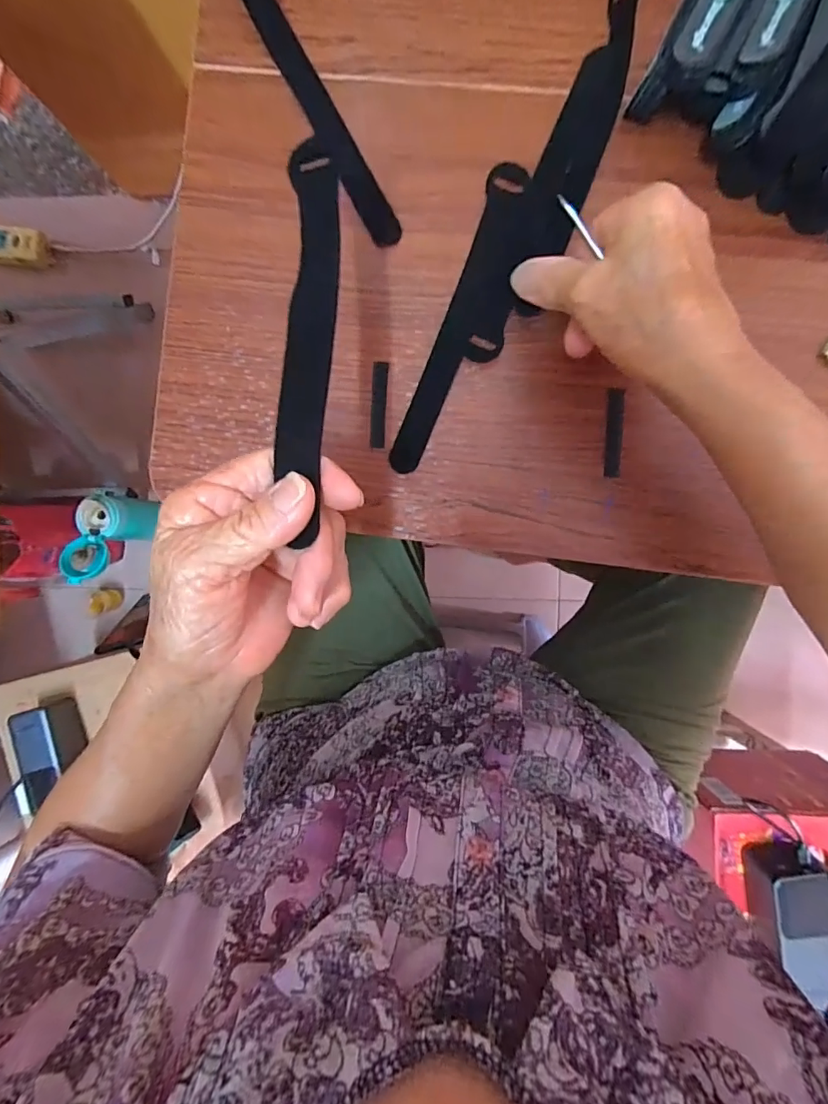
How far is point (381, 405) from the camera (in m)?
0.309
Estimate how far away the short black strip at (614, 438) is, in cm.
30.3
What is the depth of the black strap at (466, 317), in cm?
30.6
